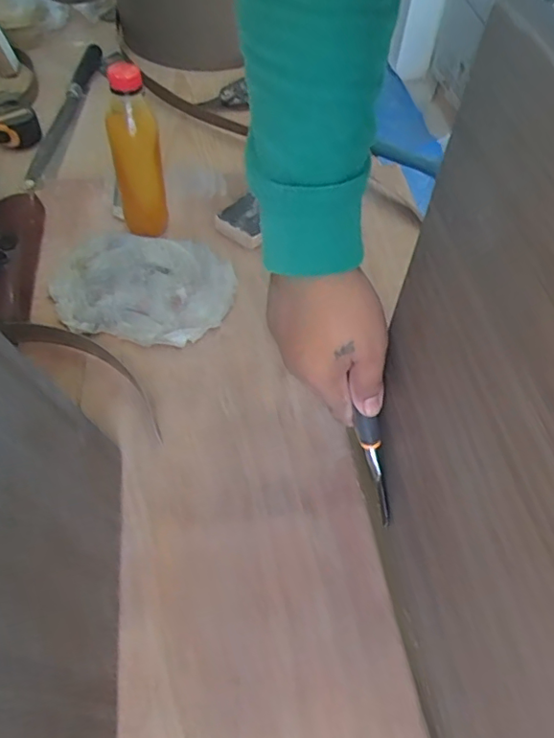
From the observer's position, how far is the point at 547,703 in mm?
237

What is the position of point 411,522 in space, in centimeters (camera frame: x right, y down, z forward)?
(9.0, 10.3, 37.8)

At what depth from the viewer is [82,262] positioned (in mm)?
612

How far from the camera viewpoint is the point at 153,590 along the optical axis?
417mm

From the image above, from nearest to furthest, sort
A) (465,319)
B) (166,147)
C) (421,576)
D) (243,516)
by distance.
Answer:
(465,319) → (421,576) → (243,516) → (166,147)

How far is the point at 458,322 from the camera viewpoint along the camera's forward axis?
0.295 meters

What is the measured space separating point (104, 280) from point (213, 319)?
12.2 centimetres

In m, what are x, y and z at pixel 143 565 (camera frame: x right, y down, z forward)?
(-0.102, 0.150, 0.430)

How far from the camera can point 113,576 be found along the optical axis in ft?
1.321

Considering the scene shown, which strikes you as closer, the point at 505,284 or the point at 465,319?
the point at 505,284

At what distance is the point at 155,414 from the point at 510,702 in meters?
0.344

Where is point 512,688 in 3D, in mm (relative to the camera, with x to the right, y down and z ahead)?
(111, 150, 266)

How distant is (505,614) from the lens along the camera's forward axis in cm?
26.6

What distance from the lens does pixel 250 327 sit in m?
0.576

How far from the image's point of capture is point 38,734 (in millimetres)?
289

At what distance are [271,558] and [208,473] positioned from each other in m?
0.090

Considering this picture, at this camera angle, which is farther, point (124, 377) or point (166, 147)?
point (166, 147)

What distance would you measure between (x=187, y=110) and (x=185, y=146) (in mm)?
50

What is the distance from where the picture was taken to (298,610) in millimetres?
410

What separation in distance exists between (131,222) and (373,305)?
1.251 ft

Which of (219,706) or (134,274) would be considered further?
(134,274)

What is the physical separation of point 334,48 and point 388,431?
0.247 m

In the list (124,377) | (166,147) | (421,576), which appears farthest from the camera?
(166,147)
